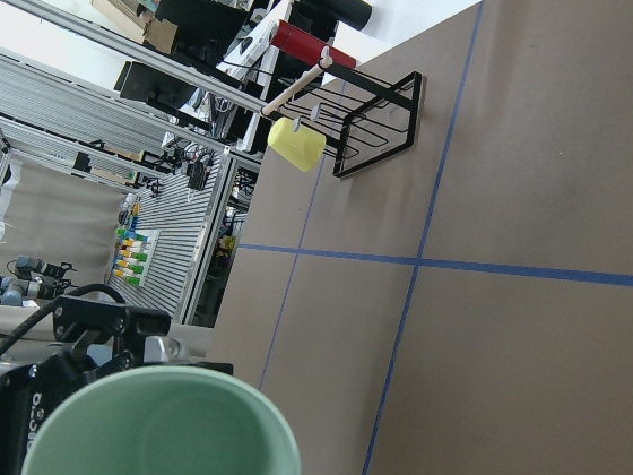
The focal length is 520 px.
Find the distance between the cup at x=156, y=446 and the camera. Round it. ~9 inches
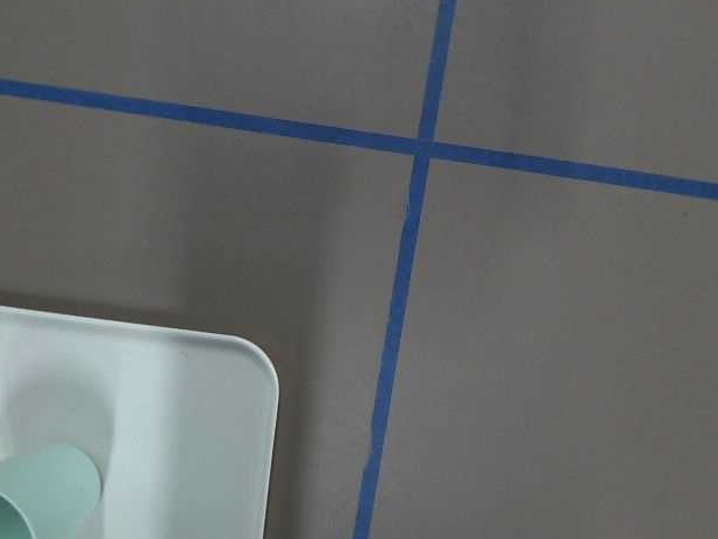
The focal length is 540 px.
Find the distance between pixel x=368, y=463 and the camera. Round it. ~14 inches
